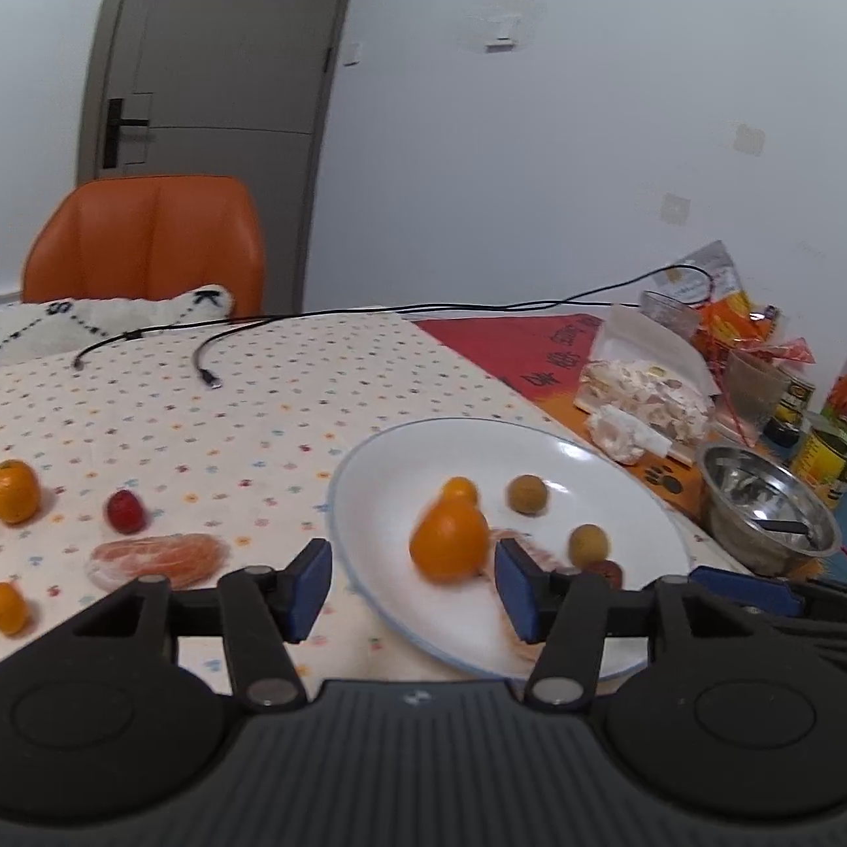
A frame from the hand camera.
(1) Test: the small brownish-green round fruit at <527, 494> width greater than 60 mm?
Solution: no
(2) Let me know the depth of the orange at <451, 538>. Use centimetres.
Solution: 23.5 cm
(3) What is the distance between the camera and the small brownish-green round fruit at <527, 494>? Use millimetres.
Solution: 302 mm
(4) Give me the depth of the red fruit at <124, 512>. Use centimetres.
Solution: 23.2 cm
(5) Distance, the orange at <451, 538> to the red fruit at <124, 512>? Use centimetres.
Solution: 17.9 cm
